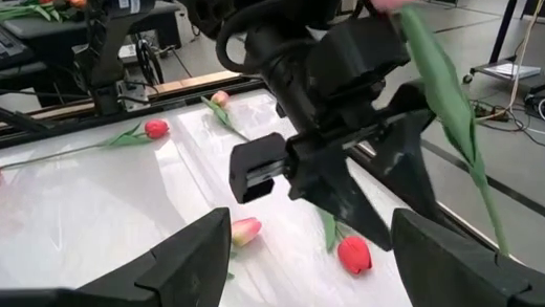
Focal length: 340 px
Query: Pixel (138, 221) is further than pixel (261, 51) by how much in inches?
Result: 8.2
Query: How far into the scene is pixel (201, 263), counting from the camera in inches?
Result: 3.0
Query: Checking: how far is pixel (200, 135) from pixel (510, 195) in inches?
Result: 71.8
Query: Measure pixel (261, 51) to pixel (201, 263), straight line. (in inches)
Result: 8.9
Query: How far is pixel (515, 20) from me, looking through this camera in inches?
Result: 159.0
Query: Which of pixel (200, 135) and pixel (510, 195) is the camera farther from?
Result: pixel (510, 195)
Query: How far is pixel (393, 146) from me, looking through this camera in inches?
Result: 10.0
